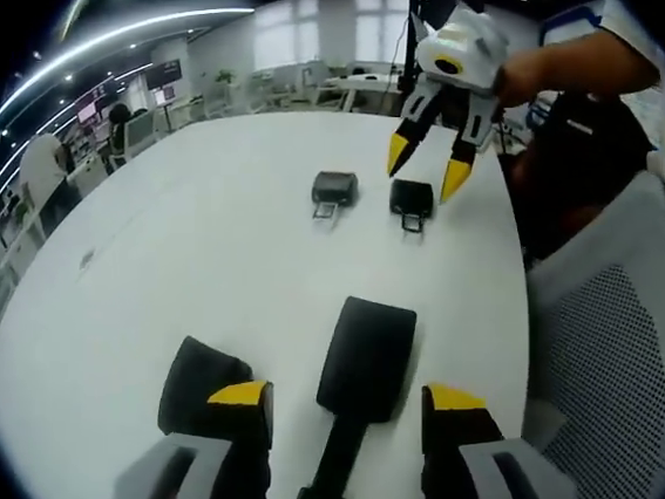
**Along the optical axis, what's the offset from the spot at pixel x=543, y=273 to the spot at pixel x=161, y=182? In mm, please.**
roughly 213 mm

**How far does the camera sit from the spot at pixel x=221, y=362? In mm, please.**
roughly 132 mm

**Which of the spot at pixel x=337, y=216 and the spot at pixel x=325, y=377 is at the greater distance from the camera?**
the spot at pixel x=337, y=216

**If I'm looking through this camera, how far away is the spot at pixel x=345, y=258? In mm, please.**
roughly 229 mm

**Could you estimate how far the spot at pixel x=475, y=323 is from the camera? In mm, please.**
roughly 172 mm

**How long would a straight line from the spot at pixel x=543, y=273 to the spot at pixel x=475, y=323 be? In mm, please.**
roughly 106 mm

